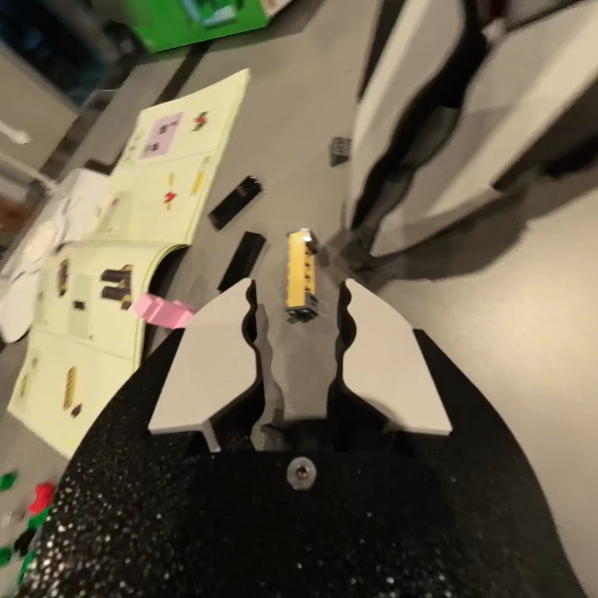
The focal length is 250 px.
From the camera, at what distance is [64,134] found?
8.781 feet

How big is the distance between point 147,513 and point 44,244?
0.42 meters

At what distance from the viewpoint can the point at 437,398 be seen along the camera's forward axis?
6.8 cm

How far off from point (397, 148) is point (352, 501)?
0.13 m

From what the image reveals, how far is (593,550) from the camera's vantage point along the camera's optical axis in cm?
8.5

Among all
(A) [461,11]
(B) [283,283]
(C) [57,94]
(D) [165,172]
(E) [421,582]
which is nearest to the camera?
(E) [421,582]

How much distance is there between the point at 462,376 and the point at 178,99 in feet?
1.34

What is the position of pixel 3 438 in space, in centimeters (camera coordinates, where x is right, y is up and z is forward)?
(-28.6, -13.5, 24.3)

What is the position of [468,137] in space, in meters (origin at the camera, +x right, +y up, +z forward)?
(0.057, 0.055, 0.085)

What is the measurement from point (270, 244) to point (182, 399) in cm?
13.4

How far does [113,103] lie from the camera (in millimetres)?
411

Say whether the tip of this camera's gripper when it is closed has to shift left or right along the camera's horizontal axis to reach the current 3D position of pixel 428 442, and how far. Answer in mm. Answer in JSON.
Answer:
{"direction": "right", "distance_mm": 30}

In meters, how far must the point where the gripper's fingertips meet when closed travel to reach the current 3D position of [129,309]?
0.14

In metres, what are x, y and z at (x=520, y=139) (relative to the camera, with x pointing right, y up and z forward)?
(0.067, 0.048, 0.076)

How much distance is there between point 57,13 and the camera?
240.7 cm

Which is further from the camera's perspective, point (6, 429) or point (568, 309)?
point (6, 429)

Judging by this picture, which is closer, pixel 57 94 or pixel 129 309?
pixel 129 309

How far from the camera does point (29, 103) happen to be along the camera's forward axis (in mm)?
2408

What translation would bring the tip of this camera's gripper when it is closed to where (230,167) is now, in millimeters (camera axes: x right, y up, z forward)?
(-64, 113, 88)

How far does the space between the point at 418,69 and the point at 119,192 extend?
327 mm

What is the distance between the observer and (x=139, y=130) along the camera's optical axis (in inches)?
12.93

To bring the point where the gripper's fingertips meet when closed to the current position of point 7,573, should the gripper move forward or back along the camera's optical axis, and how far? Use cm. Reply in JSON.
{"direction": "forward", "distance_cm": 4.3}

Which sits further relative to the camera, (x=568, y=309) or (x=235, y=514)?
(x=568, y=309)

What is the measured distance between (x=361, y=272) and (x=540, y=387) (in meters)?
0.09

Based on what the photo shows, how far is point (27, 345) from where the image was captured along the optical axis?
279 millimetres

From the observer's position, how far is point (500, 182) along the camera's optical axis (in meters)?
0.08

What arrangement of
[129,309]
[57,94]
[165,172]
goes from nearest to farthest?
[129,309]
[165,172]
[57,94]
